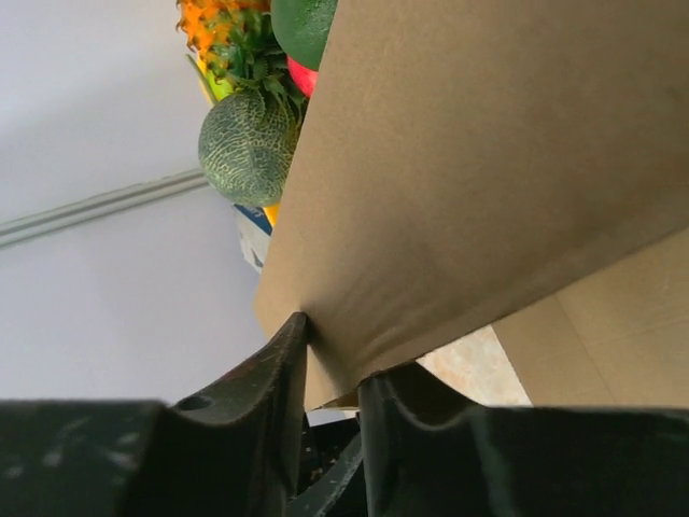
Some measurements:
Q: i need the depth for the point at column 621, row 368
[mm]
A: 254 mm
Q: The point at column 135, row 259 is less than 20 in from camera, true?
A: no
